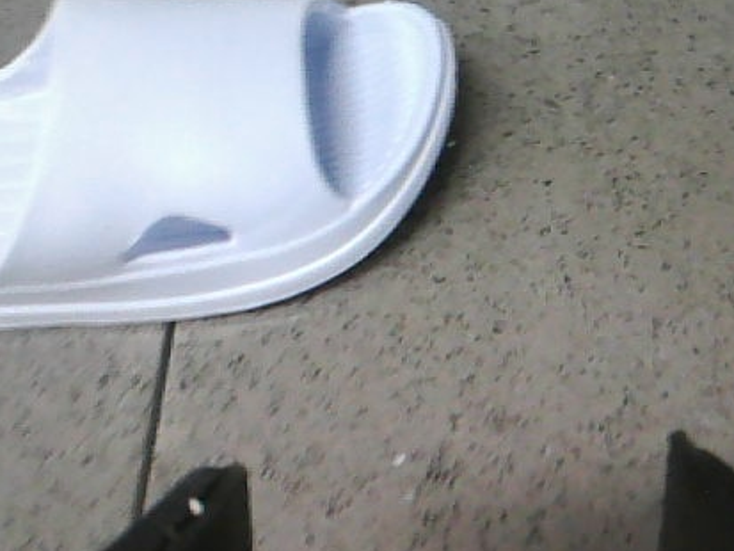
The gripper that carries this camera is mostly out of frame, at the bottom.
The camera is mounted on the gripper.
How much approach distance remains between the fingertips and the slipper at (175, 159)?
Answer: ~15.9 cm
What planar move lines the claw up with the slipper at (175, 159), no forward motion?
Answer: left by 8.2 cm and up by 1.4 cm
